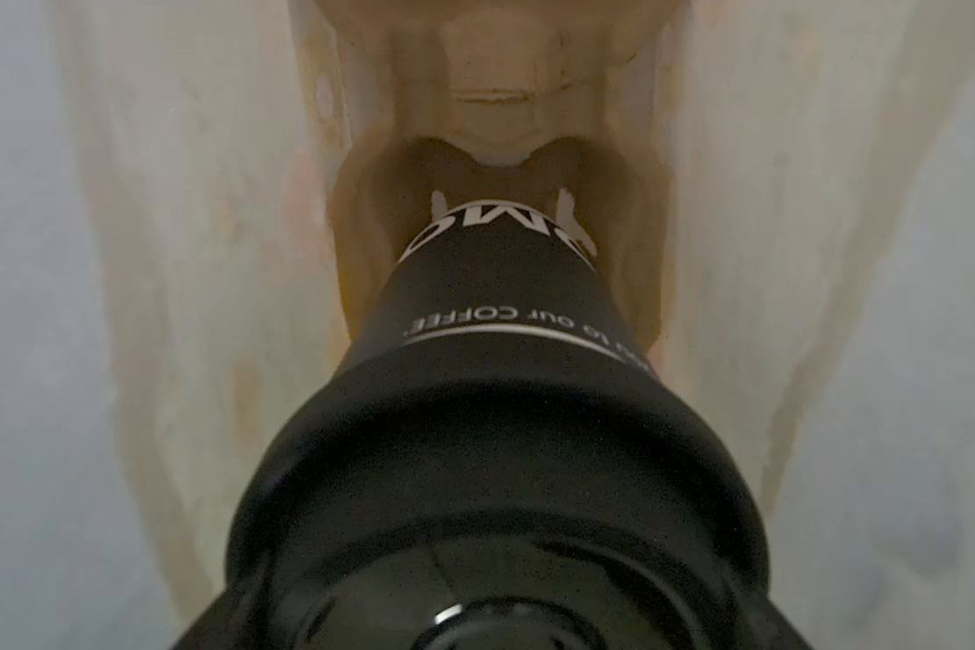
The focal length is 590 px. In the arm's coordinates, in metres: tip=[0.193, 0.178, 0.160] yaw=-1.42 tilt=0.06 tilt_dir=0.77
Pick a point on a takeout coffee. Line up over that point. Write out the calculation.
Takeout coffee: pixel (491, 319)
Where the gripper would land: (481, 598)
Error right in the image ≈ 0.001 m
Error up in the image ≈ 0.037 m
Image right, in the arm's axes = (cos(yaw), sin(yaw)) = (cos(-1.42), sin(-1.42)) = (0.150, -0.989)
Image up, in the arm's axes = (-sin(yaw), cos(yaw)) = (0.989, 0.150)
Move = error right · image right + error up · image up = 0.001 · (0.150, -0.989) + 0.037 · (0.989, 0.150) = (0.037, 0.005) m
Goal = tip + move = (0.193, 0.178) + (0.037, 0.005) = (0.230, 0.183) m
Length of the move = √(0.037² + 0.005²) = 0.037 m
Lined up before the move (within 0.02 m)? 0.037 ≥ 0.02, so no
